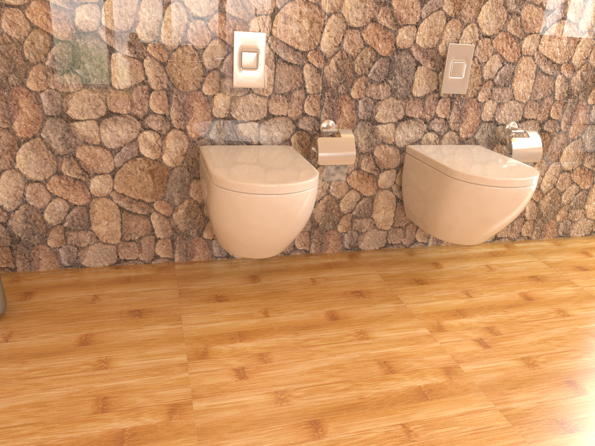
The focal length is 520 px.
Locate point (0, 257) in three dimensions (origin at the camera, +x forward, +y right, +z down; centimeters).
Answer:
(195, -112, 13)

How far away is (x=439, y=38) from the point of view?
82.3 inches

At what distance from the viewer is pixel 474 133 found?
2300 mm

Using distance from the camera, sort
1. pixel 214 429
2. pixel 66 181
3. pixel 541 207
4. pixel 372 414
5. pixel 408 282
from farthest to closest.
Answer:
pixel 541 207 → pixel 408 282 → pixel 66 181 → pixel 372 414 → pixel 214 429

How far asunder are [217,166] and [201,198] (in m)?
0.37

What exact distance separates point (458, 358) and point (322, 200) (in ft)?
2.87

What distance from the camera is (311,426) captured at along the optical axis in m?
1.35

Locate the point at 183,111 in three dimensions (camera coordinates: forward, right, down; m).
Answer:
(1.93, -0.43, -0.42)

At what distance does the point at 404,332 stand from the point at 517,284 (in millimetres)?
695

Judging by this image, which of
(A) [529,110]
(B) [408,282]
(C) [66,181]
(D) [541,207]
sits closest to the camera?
(C) [66,181]

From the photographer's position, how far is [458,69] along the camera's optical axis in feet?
7.06

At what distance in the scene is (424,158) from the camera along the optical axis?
81.9 inches

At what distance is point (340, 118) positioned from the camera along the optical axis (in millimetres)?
2102

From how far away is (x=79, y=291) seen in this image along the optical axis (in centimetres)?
191

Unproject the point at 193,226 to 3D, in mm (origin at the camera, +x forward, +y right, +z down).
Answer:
(2107, -427, 13)

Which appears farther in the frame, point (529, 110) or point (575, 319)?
point (529, 110)

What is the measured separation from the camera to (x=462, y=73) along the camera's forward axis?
2.16 meters

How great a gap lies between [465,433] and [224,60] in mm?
1460

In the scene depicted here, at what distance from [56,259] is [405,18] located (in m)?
1.66

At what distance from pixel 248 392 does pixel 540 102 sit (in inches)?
72.1

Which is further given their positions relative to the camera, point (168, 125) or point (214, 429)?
point (168, 125)

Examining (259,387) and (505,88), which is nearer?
(259,387)

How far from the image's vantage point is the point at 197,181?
204cm
